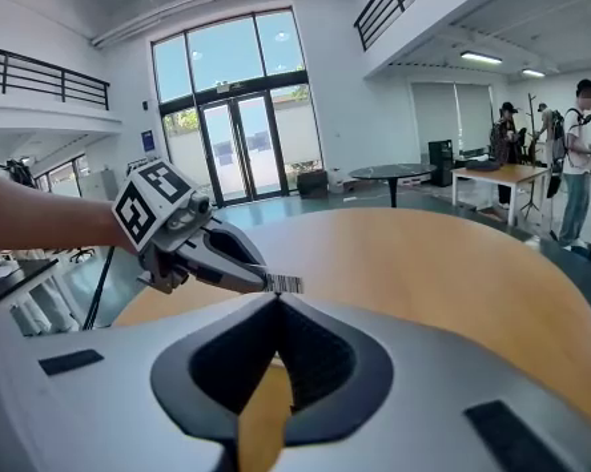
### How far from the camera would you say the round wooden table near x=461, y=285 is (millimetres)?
318 mm

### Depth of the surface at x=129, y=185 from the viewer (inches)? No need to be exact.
7 in

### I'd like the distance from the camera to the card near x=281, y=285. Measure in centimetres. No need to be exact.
22 cm

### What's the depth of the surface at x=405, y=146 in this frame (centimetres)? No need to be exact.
368 cm

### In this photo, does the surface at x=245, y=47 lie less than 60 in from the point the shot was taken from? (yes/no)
No

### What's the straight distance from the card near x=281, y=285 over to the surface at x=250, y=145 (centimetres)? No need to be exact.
400 cm

